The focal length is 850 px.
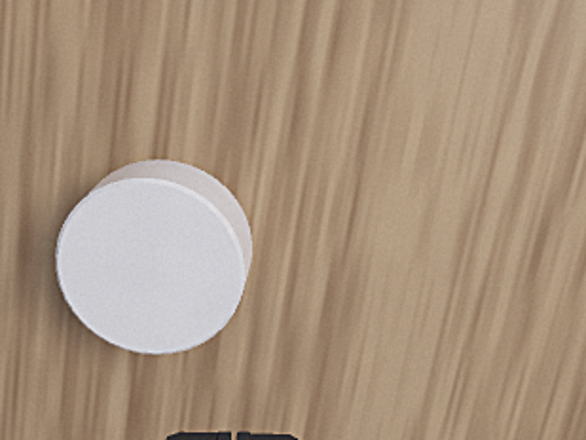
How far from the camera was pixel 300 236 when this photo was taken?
27.4 centimetres

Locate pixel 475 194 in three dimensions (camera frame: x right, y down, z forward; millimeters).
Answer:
(57, -8, 265)

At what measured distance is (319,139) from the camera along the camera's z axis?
0.263 m

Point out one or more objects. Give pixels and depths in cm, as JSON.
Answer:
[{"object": "cylinder", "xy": [154, 256], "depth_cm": 25.5}]

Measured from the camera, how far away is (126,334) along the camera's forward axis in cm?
26.5

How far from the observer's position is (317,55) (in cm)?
25.4

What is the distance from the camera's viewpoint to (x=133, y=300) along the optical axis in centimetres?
26.1

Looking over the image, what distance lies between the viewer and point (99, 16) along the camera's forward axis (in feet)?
0.837

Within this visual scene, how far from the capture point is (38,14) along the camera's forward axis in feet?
0.840

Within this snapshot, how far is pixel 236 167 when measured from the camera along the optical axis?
26.8 cm

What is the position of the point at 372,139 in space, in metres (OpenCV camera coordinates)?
(0.025, -0.025, 0.262)
